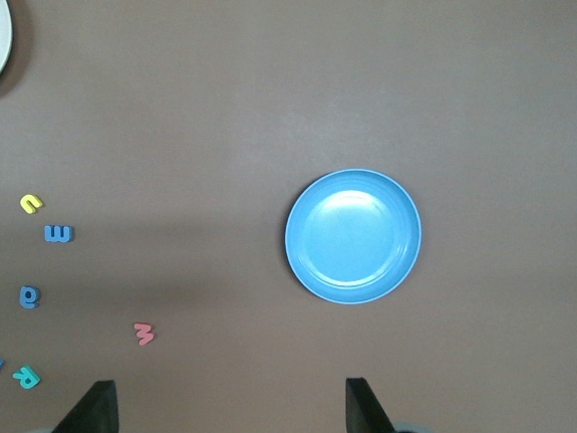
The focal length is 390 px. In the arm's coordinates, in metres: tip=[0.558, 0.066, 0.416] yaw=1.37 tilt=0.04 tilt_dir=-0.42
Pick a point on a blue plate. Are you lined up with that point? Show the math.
Blue plate: pixel (352, 233)
Going straight down, the gripper lands at: (250, 239)
Offset right in the image ≈ 0.152 m
Offset up in the image ≈ 0.007 m
Image right, in the arm's axes = (cos(yaw), sin(yaw)) = (cos(1.37), sin(1.37)) = (0.199, 0.980)
Image up, in the arm's axes = (-sin(yaw), cos(yaw)) = (-0.980, 0.199)
Move = offset right * image right + offset up * image up = 0.152 * (0.199, 0.980) + 0.007 * (-0.980, 0.199) = (0.023, 0.150) m
Goal = tip + move = (0.558, 0.066) + (0.023, 0.150) = (0.581, 0.216) m
Distance to move = sqrt(0.023^2 + 0.150^2) = 0.152 m
Lined up (within 0.02 m)? 0.152 >= 0.02, so no
